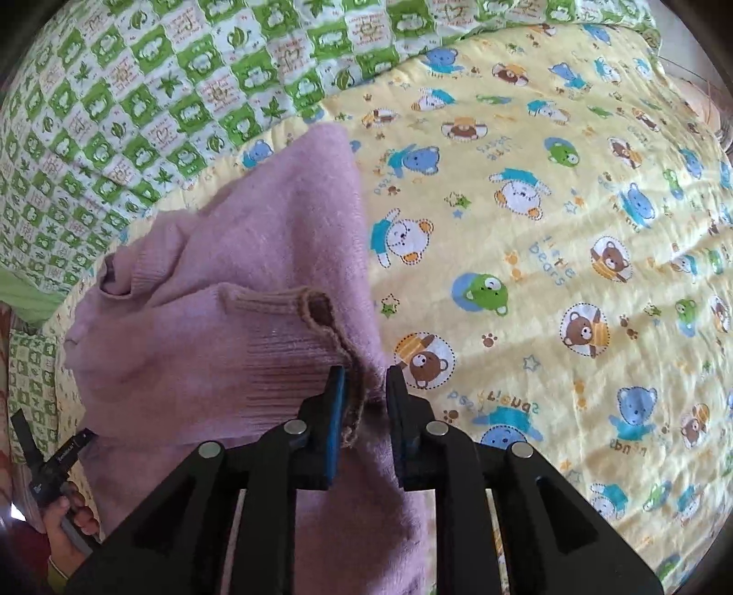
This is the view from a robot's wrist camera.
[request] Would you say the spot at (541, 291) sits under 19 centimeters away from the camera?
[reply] Yes
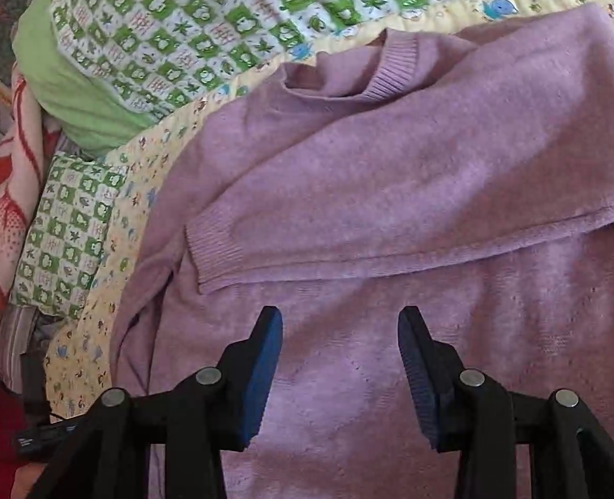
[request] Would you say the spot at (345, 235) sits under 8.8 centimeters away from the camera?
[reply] No
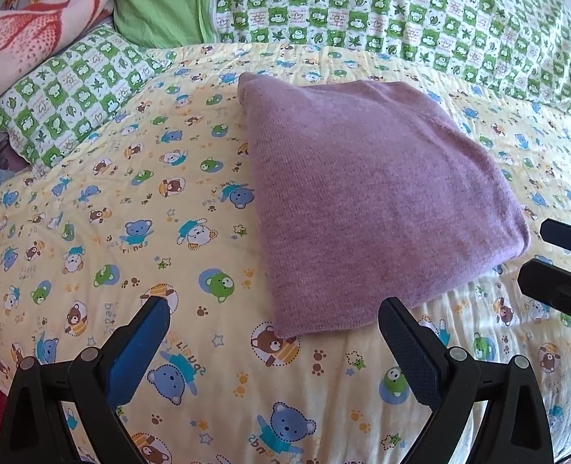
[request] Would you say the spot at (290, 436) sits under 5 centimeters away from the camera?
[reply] No
